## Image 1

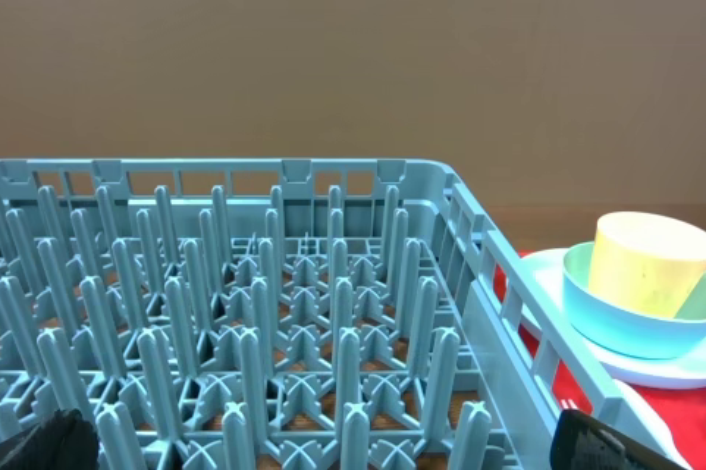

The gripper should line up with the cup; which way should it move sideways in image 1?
Right.
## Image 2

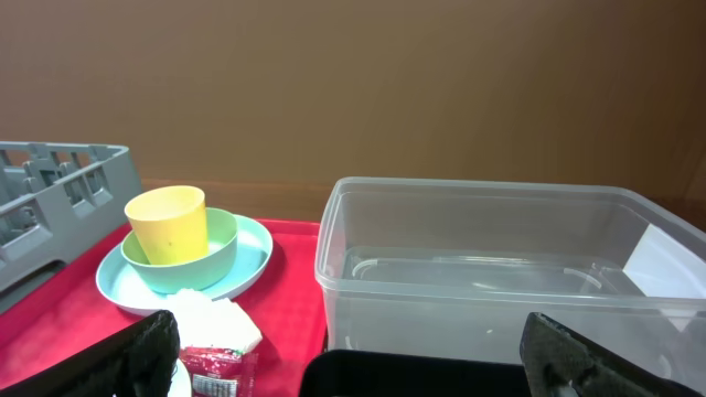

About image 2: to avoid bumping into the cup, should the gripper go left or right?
Right.
